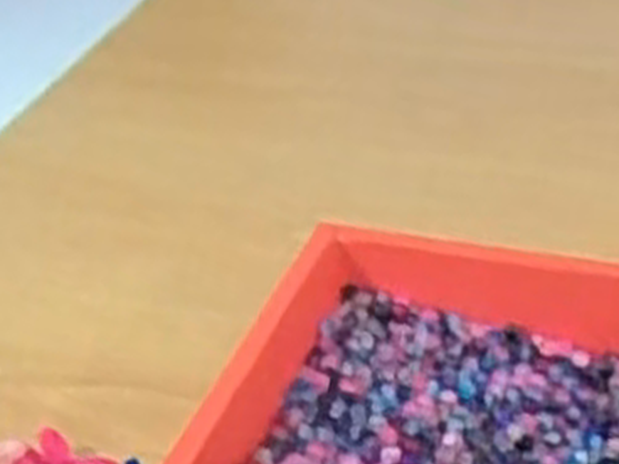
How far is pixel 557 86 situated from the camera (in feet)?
2.943

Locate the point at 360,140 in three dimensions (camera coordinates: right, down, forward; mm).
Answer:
(31, -54, 794)

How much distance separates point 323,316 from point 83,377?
11.3 centimetres

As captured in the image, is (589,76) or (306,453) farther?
(589,76)

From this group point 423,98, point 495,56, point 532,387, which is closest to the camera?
point 532,387

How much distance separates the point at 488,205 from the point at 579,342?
18.3 centimetres

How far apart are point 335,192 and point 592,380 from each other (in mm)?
224

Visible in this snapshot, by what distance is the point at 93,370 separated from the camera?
60.2 centimetres

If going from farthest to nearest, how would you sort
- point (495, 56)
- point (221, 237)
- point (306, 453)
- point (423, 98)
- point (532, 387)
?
point (495, 56) > point (423, 98) > point (221, 237) > point (532, 387) > point (306, 453)

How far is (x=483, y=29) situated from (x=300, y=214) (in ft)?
1.158

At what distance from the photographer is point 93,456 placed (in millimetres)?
533

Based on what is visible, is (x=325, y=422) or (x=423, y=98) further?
(x=423, y=98)

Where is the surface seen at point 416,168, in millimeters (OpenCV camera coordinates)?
(61, -36, 766)

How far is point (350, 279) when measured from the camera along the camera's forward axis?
0.603 metres

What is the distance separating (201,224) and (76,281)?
83mm

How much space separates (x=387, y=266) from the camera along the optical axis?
59.3 centimetres

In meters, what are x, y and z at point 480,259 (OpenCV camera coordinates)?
(0.074, 0.012, 0.577)

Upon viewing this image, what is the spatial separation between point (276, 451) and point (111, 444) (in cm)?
8.9

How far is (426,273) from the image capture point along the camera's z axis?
23.10 inches

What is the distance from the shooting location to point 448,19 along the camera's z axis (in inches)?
41.94

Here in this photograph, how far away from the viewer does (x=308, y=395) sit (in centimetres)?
53.1

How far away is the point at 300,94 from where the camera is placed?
0.868m
